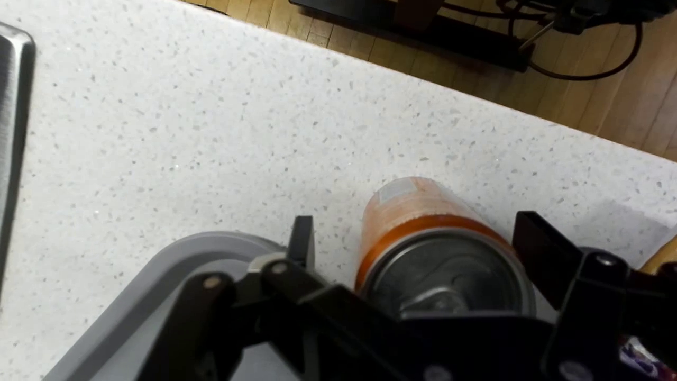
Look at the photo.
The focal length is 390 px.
Who is nearer to the camera, the point at (269, 269) or the point at (337, 178)?
point at (269, 269)
Tell me if the point at (53, 262) is beyond 10cm from the camera.
yes
what depth is the point at (45, 349) at
Measure in cm.
23.8
